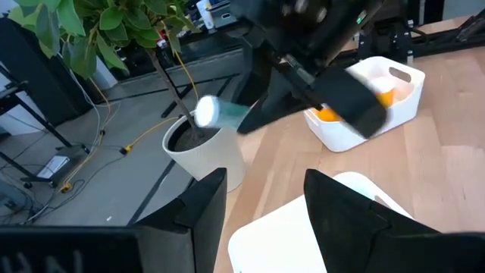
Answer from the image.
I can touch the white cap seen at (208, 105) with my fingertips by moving 41 mm to the left, 12 mm up and 106 mm forward.
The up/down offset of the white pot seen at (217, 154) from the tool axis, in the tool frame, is 114 mm down.
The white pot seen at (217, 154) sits 423 mm from the camera.
